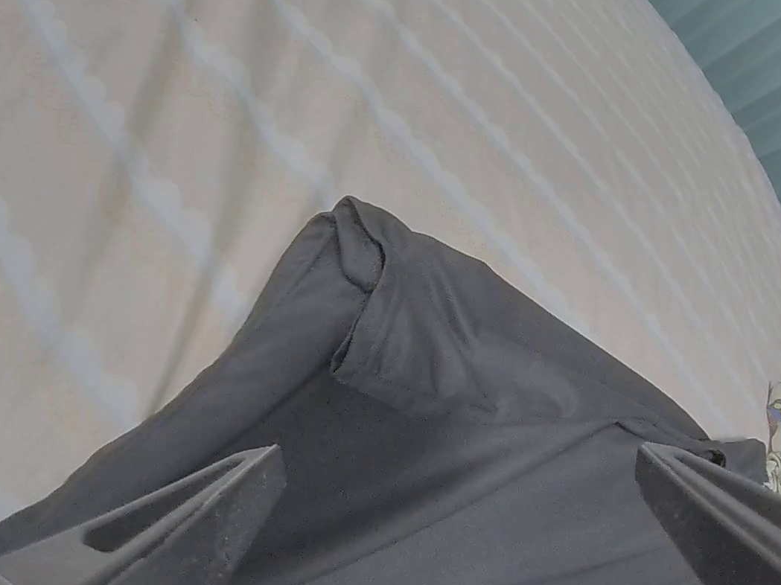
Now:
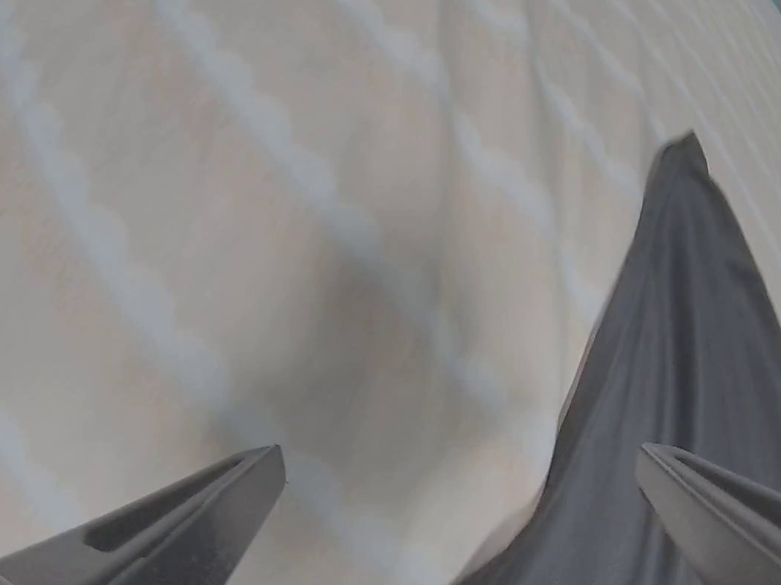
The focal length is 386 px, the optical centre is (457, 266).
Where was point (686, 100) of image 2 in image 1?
[457, 25]
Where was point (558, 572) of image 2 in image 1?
[237, 390]
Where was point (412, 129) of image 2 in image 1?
[150, 32]
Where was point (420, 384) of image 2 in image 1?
[113, 187]
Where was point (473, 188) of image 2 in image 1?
[187, 65]
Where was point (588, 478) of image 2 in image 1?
[271, 293]
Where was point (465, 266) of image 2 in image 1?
[167, 112]
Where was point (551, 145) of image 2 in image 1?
[271, 41]
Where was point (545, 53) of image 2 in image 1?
out of view
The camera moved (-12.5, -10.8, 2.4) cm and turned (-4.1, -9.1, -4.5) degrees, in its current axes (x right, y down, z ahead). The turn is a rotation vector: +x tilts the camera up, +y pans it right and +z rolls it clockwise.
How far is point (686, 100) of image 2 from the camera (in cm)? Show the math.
Match in image 1: (457, 25)
Lens distortion: too large to triangulate
Estimated depth ≈ 28.3 cm
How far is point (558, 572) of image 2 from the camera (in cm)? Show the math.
Match in image 1: (237, 390)
Lens distortion: too large to triangulate
Estimated depth ≈ 15.0 cm
